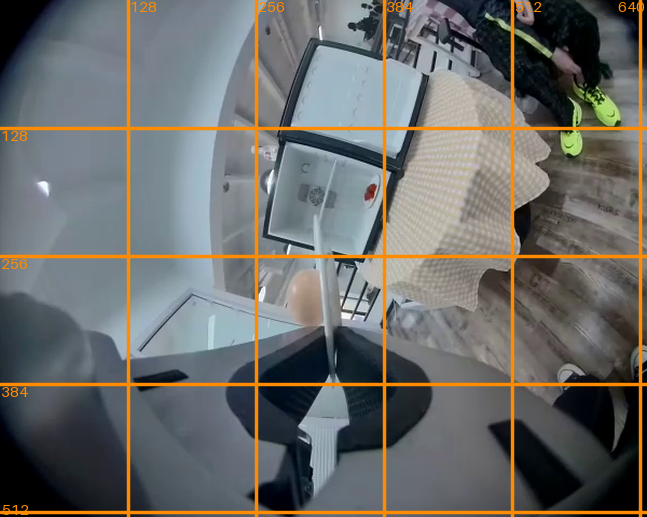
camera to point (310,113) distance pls 42.9 cm
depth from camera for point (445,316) 96.9 cm
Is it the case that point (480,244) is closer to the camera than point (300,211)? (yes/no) Yes
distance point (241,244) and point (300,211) 391.5 cm
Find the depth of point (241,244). 415.3 cm
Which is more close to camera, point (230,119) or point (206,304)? Point (230,119)
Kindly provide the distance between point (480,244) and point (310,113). 62.4 cm
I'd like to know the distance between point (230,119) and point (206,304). 200.3 cm
